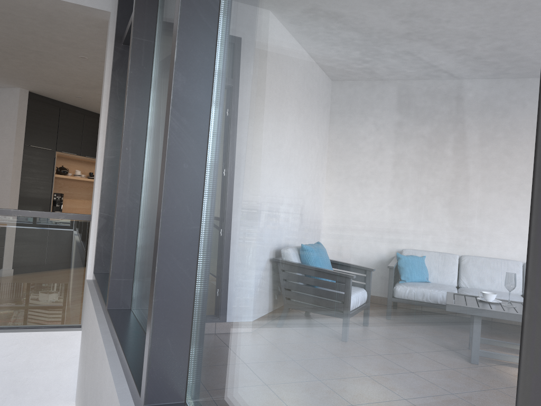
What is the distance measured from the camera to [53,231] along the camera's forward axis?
3635mm

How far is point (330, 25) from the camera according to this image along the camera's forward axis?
2.60 ft

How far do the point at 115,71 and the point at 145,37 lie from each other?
124cm

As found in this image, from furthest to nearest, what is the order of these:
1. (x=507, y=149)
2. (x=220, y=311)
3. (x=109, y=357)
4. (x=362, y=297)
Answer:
(x=109, y=357) → (x=220, y=311) → (x=362, y=297) → (x=507, y=149)

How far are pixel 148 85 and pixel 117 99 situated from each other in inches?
48.9

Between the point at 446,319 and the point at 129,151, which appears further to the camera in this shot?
the point at 129,151

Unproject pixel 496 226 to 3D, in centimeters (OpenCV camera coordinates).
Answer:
(22, 2, 46)

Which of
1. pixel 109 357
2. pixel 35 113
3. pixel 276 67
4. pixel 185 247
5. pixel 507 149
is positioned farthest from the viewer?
pixel 35 113

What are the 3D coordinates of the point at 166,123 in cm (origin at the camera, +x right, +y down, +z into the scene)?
(-31, -23, 139)

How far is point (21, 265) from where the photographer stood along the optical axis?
355cm

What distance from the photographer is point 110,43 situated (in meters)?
3.68

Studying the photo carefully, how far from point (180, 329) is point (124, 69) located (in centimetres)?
283

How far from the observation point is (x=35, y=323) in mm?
3596

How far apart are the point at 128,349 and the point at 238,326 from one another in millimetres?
971

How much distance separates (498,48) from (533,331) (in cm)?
31

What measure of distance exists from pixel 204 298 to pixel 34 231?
278 cm

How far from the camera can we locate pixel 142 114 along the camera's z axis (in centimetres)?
254

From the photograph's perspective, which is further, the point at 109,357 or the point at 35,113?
the point at 35,113

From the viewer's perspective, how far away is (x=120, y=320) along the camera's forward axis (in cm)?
228

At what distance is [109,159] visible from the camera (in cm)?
364

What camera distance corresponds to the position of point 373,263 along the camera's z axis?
2.07ft

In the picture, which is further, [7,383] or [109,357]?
[7,383]

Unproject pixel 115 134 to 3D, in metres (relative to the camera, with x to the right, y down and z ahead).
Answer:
(-1.21, -0.54, 3.65)
